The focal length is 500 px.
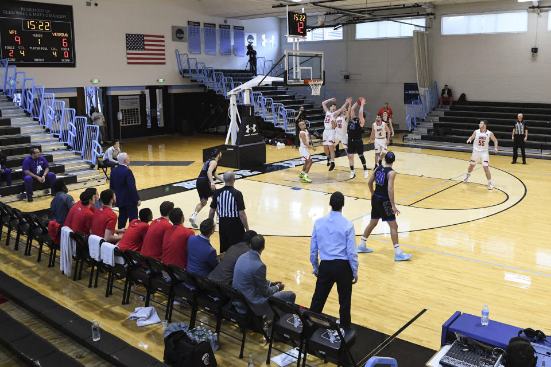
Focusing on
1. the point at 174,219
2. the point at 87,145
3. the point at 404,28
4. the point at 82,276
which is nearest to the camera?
the point at 174,219

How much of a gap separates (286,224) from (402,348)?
15.8ft

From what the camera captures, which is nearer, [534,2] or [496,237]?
[496,237]

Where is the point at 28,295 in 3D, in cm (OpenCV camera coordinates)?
(-315, 144, 639)

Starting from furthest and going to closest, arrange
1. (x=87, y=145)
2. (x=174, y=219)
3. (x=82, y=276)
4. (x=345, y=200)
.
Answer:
(x=87, y=145) → (x=345, y=200) → (x=82, y=276) → (x=174, y=219)

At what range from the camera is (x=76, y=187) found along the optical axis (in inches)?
518

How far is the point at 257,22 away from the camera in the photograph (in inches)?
1030

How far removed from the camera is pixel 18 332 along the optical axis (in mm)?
5383

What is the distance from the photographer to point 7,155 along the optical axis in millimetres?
13328

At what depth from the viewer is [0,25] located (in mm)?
16469

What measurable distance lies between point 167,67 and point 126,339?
712 inches

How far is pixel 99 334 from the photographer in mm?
5250

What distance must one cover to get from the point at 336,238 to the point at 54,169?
10411 millimetres

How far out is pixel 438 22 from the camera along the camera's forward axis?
22172mm

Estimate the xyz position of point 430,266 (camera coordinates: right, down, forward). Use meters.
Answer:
(2.37, 1.28, 7.64)

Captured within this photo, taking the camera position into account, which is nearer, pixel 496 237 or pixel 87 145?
pixel 496 237

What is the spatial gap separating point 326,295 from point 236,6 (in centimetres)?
1933

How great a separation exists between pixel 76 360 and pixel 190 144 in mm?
16473

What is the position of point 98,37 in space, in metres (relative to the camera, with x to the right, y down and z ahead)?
(-6.81, -5.62, 19.23)

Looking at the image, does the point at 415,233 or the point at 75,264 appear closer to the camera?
the point at 75,264

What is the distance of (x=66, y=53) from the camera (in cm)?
1836

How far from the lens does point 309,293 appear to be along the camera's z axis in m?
6.66

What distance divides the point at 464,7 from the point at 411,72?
349 cm
